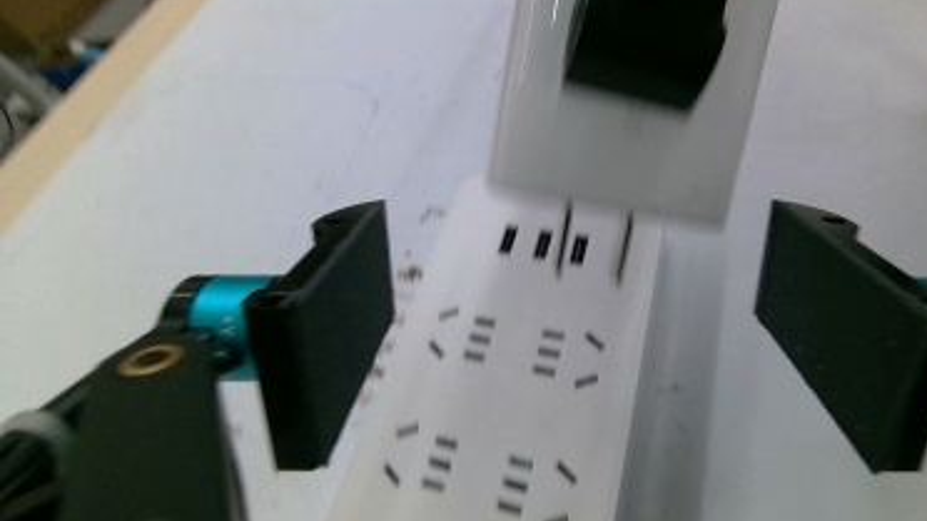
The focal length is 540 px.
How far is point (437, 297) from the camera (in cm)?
20.2
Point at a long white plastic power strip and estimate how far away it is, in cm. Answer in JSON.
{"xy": [494, 447], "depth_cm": 16.6}
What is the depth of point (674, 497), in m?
0.174
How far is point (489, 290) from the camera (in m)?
0.199
